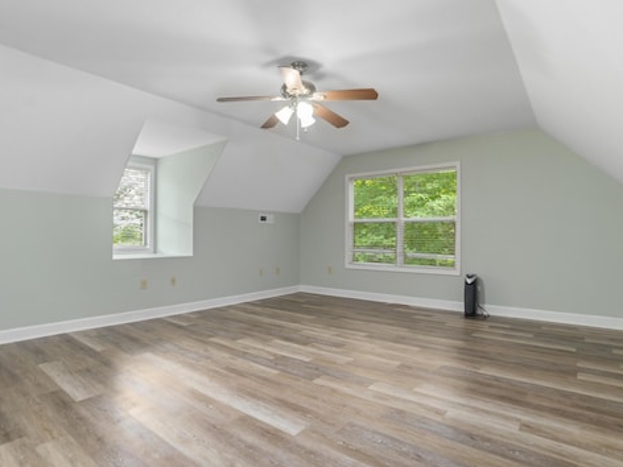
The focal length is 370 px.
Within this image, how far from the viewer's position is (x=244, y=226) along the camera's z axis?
19.1 ft

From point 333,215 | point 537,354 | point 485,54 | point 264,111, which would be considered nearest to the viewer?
point 485,54

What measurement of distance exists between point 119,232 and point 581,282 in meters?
5.87

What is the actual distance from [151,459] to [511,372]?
252cm

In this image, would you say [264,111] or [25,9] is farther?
[264,111]

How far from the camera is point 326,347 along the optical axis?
135 inches

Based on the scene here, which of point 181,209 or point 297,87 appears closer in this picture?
point 297,87

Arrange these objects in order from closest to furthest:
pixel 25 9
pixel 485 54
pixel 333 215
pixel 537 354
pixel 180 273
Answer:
pixel 25 9, pixel 485 54, pixel 537 354, pixel 180 273, pixel 333 215

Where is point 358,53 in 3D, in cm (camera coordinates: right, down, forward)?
(34, -133, 277)

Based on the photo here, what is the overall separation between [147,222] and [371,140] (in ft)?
11.5

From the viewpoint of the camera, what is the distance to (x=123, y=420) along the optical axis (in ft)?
6.64

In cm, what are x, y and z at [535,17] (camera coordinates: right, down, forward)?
(120, -116, 203)

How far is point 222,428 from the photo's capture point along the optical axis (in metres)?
1.97

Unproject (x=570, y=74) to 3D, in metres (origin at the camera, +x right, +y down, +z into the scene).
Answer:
(1.64, -1.01, 2.41)

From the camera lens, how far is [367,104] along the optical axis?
3.84 meters

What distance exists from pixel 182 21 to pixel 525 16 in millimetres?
2016

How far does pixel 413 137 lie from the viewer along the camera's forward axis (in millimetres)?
5125

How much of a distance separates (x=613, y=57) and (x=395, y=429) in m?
2.16

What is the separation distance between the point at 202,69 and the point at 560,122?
3.33 meters

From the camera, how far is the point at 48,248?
147 inches

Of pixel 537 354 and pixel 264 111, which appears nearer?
pixel 537 354

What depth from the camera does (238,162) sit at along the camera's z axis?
16.4 ft

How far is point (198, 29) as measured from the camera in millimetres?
2428
